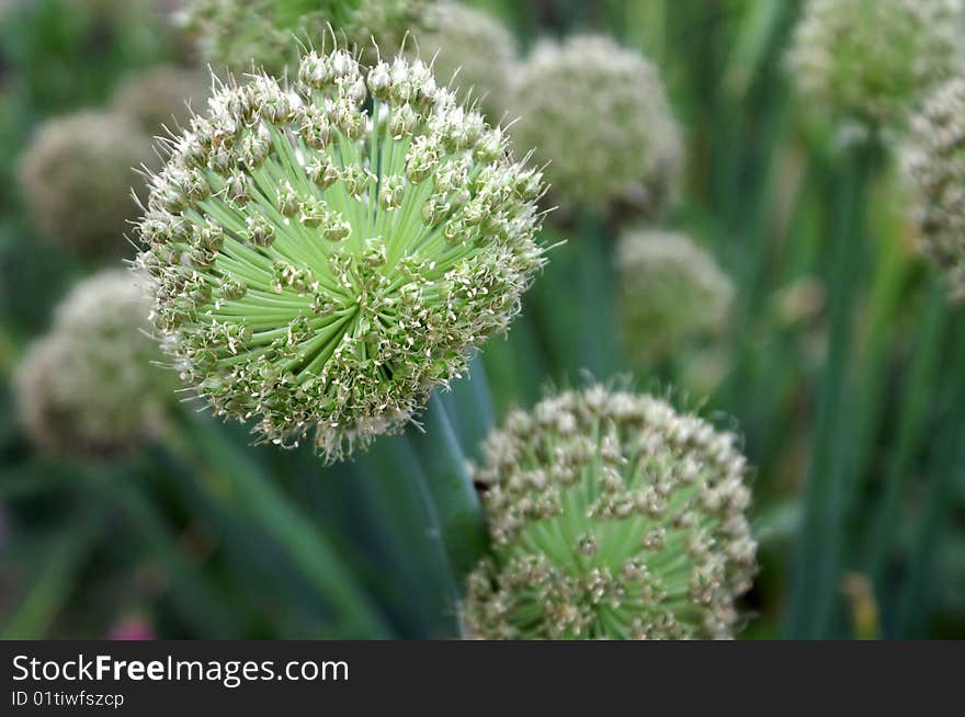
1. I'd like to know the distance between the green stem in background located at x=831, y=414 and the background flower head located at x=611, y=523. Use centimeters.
about 13.4cm
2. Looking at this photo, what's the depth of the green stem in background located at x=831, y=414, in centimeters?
about 44.1cm
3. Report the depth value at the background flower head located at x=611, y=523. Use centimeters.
about 33.2cm
